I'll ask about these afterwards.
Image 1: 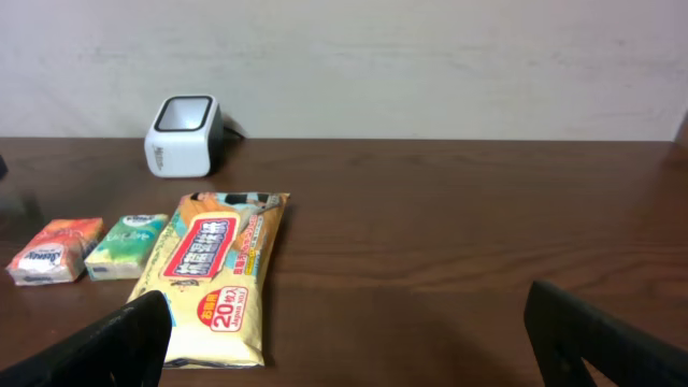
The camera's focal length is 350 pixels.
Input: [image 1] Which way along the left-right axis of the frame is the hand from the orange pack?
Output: Right
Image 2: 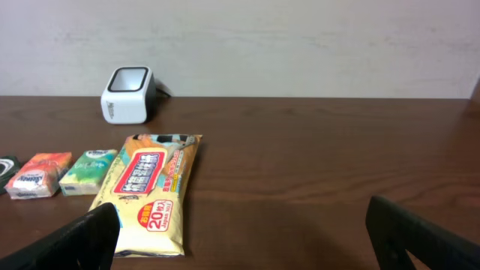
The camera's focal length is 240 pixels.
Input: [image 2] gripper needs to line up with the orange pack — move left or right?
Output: Left
